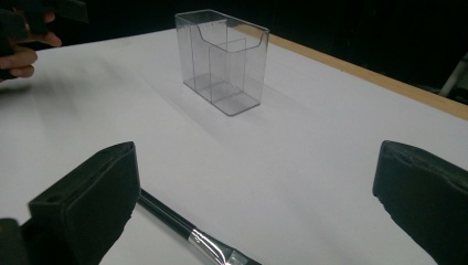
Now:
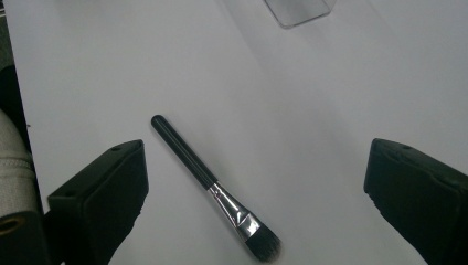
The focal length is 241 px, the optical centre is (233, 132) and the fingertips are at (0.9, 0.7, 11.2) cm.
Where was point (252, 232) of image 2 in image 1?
out of view
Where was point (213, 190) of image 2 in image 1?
[194, 237]
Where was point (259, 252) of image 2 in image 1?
out of view
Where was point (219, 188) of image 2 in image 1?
[200, 233]
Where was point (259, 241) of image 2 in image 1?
out of view
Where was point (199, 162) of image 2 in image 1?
[175, 213]
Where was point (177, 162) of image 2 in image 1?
[152, 223]
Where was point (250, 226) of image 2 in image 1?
[237, 262]
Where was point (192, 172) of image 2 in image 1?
[169, 225]
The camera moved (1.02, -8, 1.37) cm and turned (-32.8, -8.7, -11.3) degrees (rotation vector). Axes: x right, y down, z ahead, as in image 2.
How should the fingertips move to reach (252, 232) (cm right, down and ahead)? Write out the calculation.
In image 1: out of view, so can't triangulate
Depth by eye ≈ 17.4 cm
Right of the camera = (x - centre x) * depth / focal length = (252 - 233) * 17.4 / 241 = 1.4 cm
Down from the camera = (y - centre y) * depth / focal length = (232 - 132) * 17.4 / 241 = 7.2 cm
Offset = (right, down, depth) - fingertips = (1.4, 7.2, 17.4) - (0.9, 0.7, 11.2) = (0.5, 6.5, 6.2) cm
Would the fingertips close on that exact spot? no
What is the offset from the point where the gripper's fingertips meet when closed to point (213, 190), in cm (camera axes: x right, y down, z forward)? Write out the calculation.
In image 1: (194, 237)
Lens distortion: small
Corrected for the turn = (194, 237) rotated by (32.8, 8.7, 11.3) degrees = (228, 88)
Shift in y = 88 - 190 = -102 px
Pixels from centre = 88 - 132 = -44 px
Depth = (focal length * move down - pixels from centre * move ahead) / shift = (241 * (-8) - (-44) * 1.37) / (-102) = (-1928 - (-60.28)) / (-102) = -1867.72 / (-102) = 18.3 cm
Right of the camera = (x - centre x) * depth / focal length = (213 - 233) * 18.3 / 241 = -1.5 cm
Down from the camera = (y - centre y) * depth / focal length = (190 - 132) * 18.3 / 241 = 4.4 cm
Offset = (right, down, depth) - fingertips = (-1.5, 4.4, 18.3) - (0.9, 0.7, 11.2) = (-2.4, 3.7, 7.1) cm
Would the fingertips close on that exact spot? no
